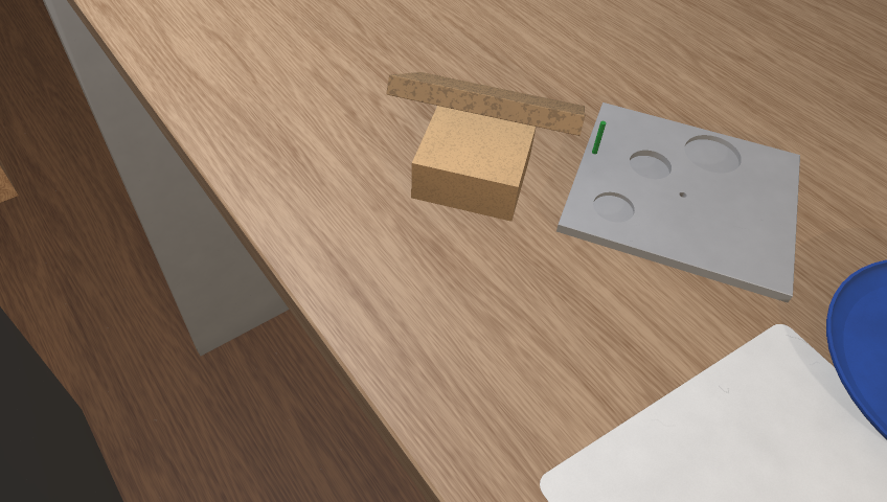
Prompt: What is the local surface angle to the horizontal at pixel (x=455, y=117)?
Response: Around 0°.

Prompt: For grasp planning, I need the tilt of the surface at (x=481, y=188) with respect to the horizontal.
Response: Around 90°.

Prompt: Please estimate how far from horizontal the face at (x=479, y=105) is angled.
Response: Around 57°.

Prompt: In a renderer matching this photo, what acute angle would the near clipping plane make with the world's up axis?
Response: Around 50°.

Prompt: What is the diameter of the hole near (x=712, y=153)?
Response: Around 2 inches.

